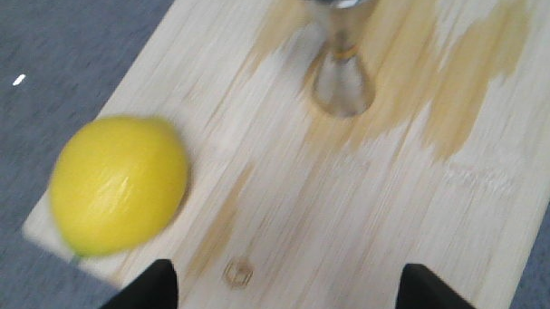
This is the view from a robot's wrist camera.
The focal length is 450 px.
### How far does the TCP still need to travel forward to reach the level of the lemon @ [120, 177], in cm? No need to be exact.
10 cm

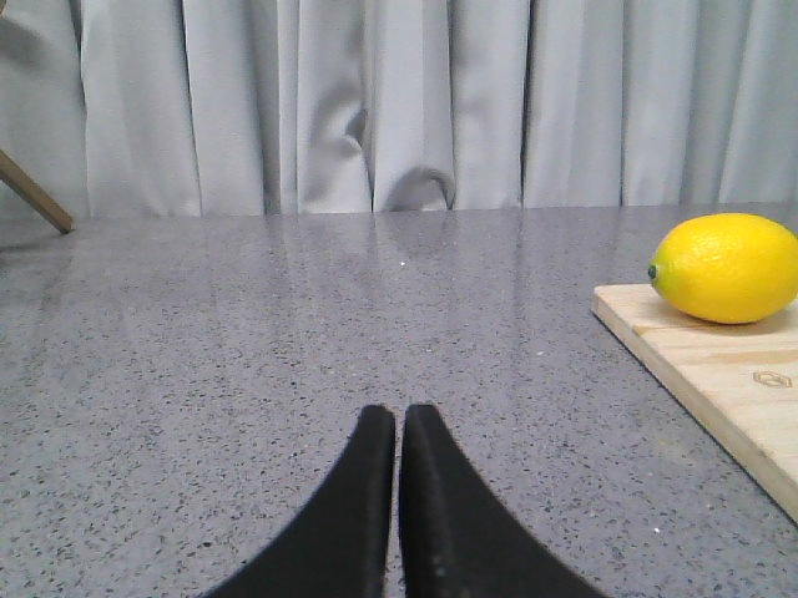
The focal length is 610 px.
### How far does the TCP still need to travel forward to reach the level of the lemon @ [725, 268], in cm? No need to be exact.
21 cm

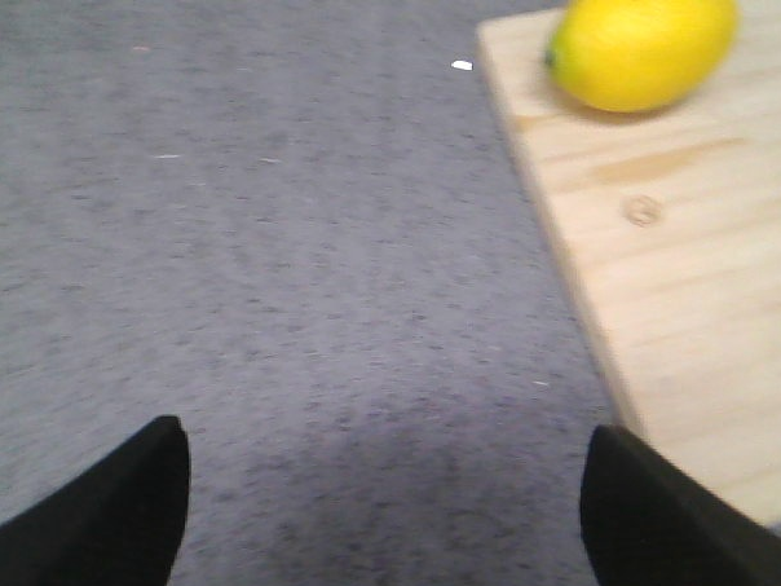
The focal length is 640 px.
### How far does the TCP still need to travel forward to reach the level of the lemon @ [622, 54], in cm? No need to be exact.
19 cm

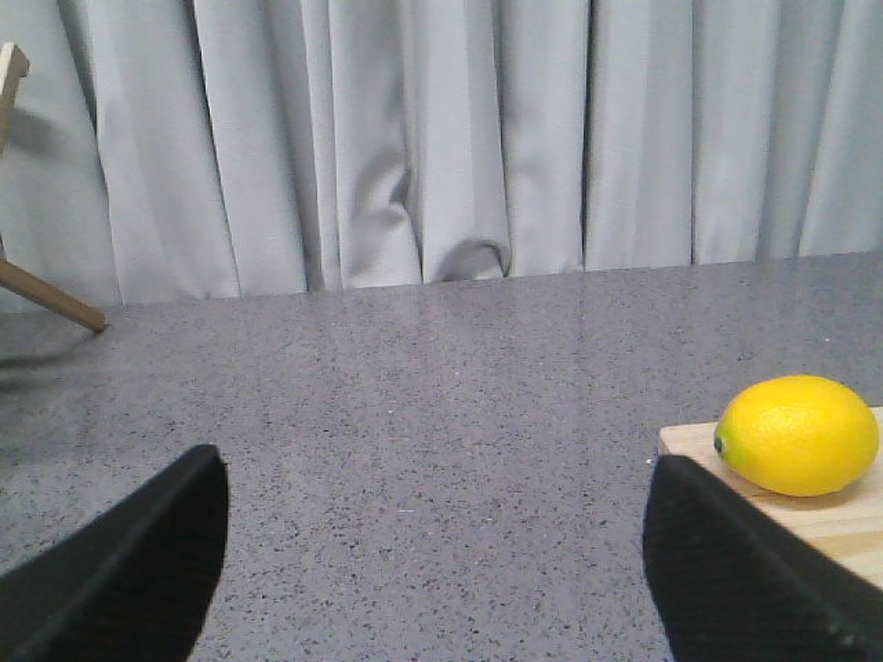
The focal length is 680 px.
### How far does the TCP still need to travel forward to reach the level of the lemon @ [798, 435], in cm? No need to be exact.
21 cm

